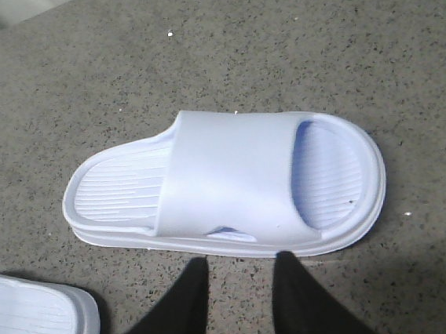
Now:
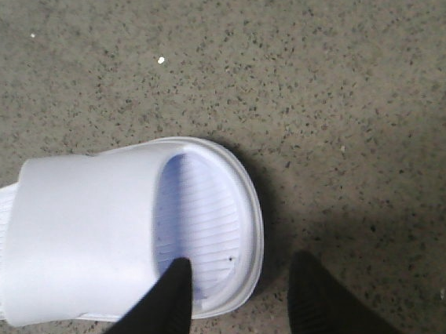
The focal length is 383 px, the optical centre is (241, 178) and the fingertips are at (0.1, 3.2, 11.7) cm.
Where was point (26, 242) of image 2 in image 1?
[184, 167]
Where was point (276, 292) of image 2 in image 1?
[382, 242]
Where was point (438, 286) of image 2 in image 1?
out of view
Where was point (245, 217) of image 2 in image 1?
[371, 167]
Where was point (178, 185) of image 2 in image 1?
[301, 148]
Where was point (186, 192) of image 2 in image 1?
[308, 154]
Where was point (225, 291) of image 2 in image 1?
[344, 225]
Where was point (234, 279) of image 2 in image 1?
[353, 217]
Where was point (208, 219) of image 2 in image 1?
[328, 174]
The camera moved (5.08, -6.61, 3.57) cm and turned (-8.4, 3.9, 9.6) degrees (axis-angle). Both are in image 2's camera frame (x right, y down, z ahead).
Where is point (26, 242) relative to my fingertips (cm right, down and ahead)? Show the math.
In image 1: (184, 167)
Lens distortion: small
Corrected for the turn = (184, 167) rotated by (8.4, -3.9, -9.6) degrees = (150, 122)
Parallax in x = 150 - 26 = 124 px
Pixels from centre = 150 - 241 = -91 px
Depth = (focal length · move right - pixels from centre · move ahead) / parallax = (383 · 5.08 - (-91) · 3.57) / 124 = (1945.64 - (-324.87)) / 124 = 2270.51 / 124 = 18.3 cm
Right of the camera = (x - centre x) · depth / focal length = (26 - 241) · 18.3 / 383 = -10.3 cm
Down from the camera = (y - centre y) · depth / focal length = (242 - 178) · 18.3 / 383 = 3.1 cm
From the fingertips = (right, down, depth) - fingertips = (-10.3, 3.1, 18.3) - (0.1, 3.2, 11.7) = (-10.4, -0.1, 6.6) cm
If I closed now, would that point be between the fingertips? no
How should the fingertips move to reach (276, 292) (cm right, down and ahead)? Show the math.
In image 1: (382, 242)
Lens distortion: small
Corrected for the turn = (382, 242) rotated by (8.4, -3.9, -9.6) degrees = (356, 163)
Parallax in y = 163 - 292 = -129 px
Pixels from centre = 163 - 178 = -15 px
Depth = (focal length · move down - pixels from centre · move ahead) / parallax = (383 · (-6.61) - (-15) · 3.57) / (-129) = (-2531.63 - (-53.55)) / (-129) = -2478.08 / (-129) = 19.2 cm
Right of the camera = (x - centre x) · depth / focal length = (276 - 241) · 19.2 / 383 = 1.8 cm
Down from the camera = (y - centre y) · depth / focal length = (292 - 178) · 19.2 / 383 = 5.7 cm
From the fingertips = (right, down, depth) - fingertips = (1.8, 5.7, 19.2) - (0.1, 3.2, 11.7) = (1.7, 2.5, 7.5) cm
If I closed now, would that point be between the fingertips? no
